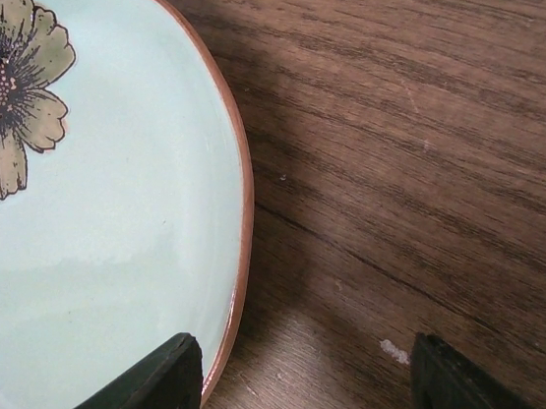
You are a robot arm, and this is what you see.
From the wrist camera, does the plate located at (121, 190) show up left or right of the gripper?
Going by the photo, left.

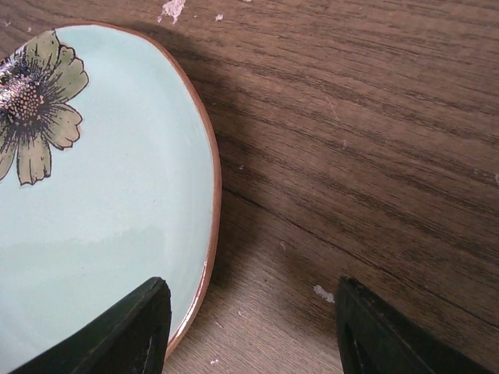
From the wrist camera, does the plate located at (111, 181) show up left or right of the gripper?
Going by the photo, left.

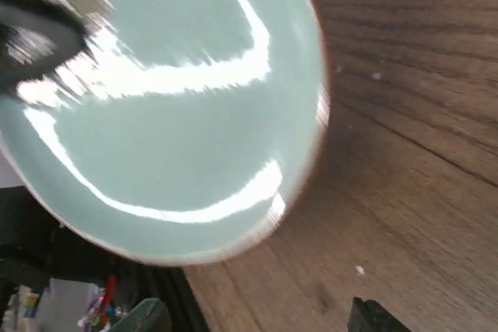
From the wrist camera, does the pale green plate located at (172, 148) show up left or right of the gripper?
Going by the photo, left.

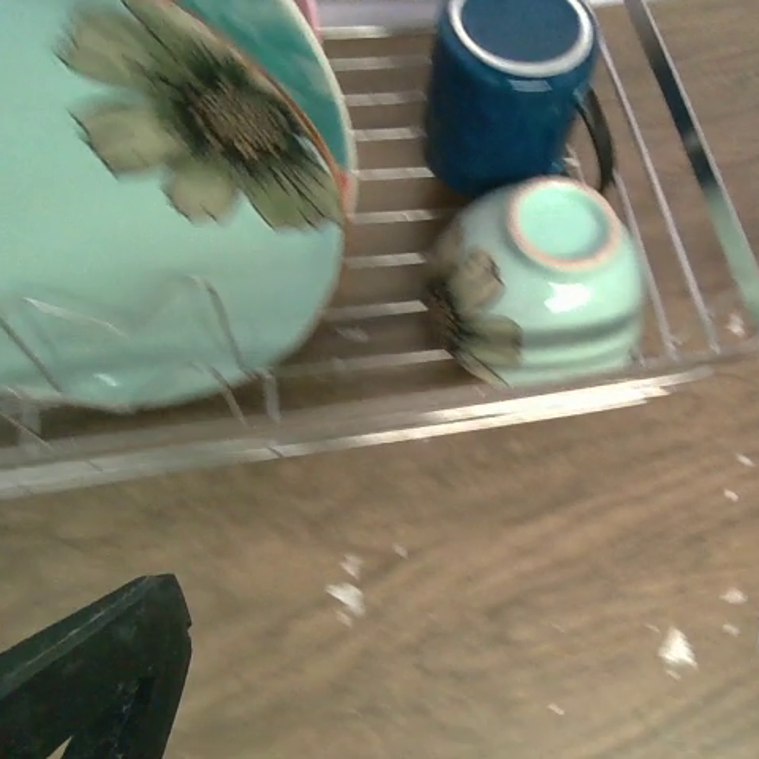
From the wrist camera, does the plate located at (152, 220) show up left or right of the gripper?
Going by the photo, left.

